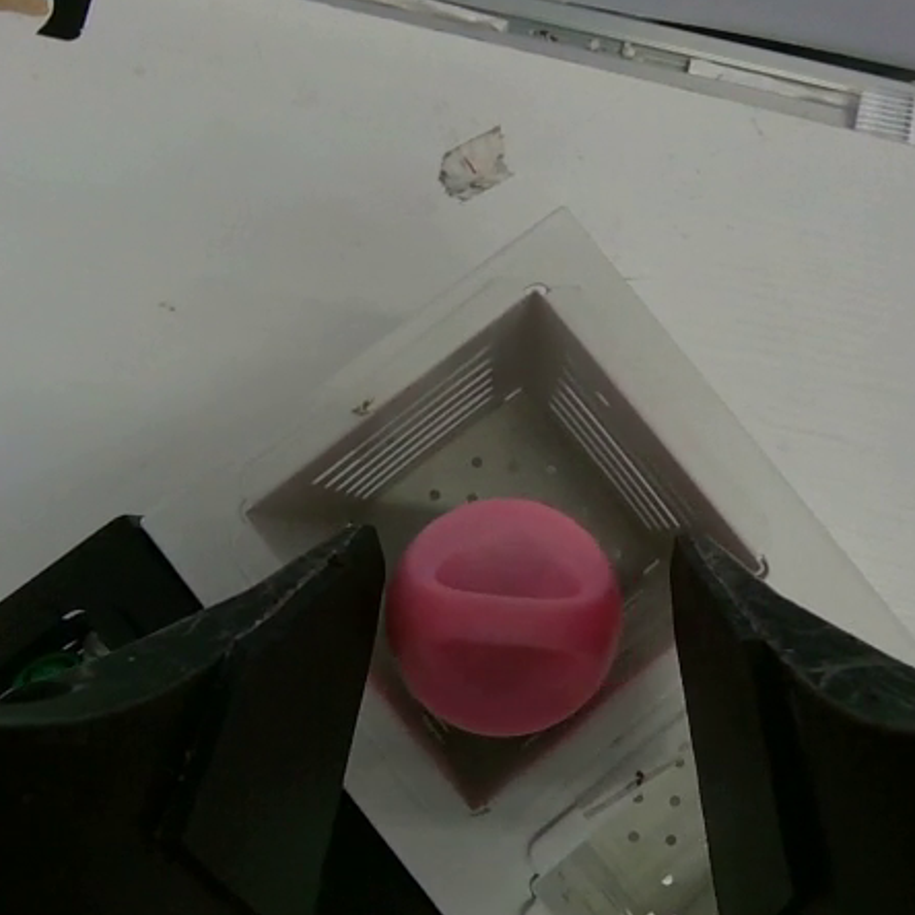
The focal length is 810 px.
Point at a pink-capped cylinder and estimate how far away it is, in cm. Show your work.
Pixel: (505, 596)
Endpoints: (386, 617), (621, 617)
Apparent span = 621 − 386 = 235 px
Real span ≈ 4.1 cm
Depth = focal length × real span ÷ apparent span = 810 × 4.1 ÷ 235 = 14.1 cm
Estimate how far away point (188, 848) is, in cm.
7.6
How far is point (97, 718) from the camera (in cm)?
6.3
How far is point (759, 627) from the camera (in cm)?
9.6
